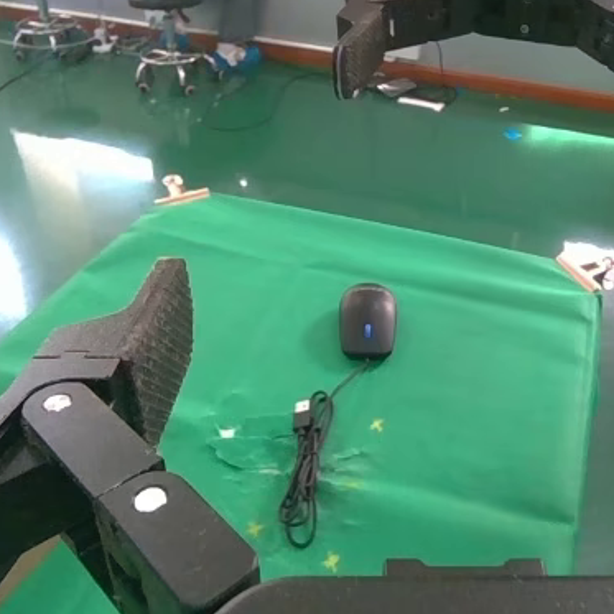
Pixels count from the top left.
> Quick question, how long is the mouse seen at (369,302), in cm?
8.3
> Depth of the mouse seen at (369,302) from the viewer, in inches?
29.4
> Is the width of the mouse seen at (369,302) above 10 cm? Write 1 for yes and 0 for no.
0
